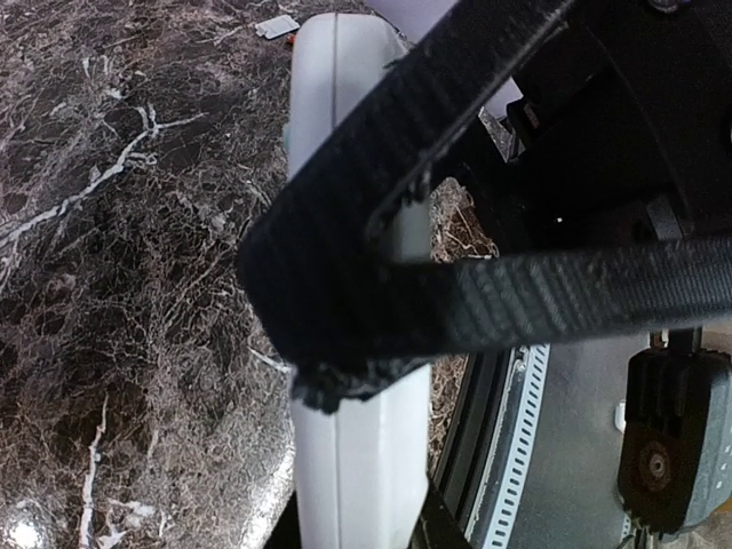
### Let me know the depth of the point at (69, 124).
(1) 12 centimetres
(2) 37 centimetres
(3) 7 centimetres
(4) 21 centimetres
4

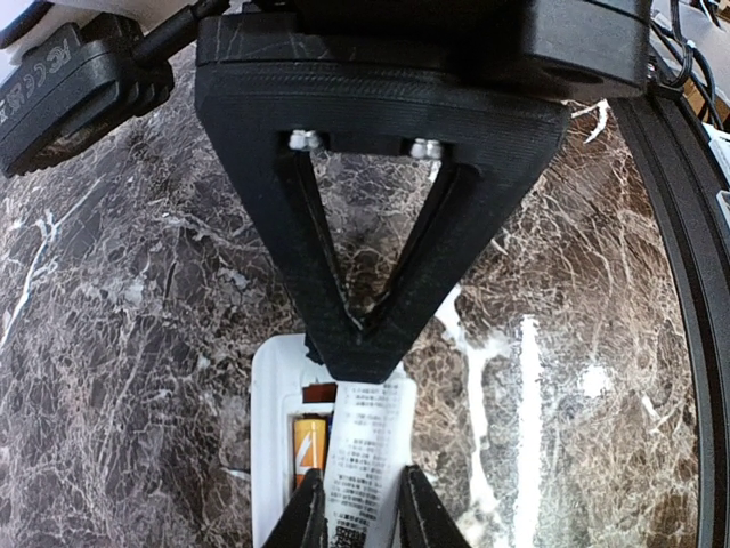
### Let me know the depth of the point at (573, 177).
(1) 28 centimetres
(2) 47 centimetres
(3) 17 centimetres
3

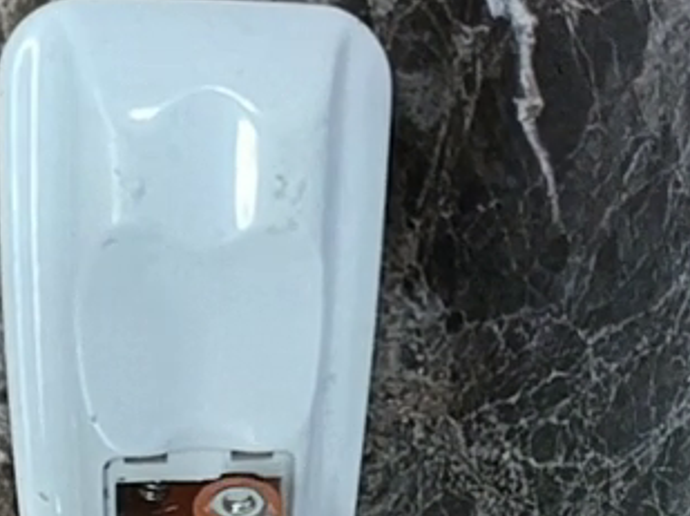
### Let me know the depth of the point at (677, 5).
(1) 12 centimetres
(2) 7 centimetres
1

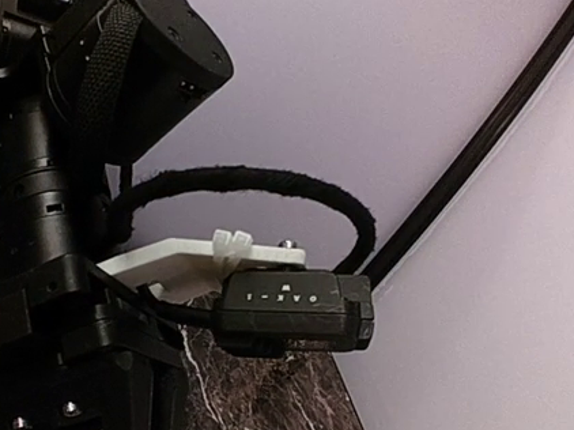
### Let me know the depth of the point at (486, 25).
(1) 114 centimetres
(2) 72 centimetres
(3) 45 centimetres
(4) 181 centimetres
2

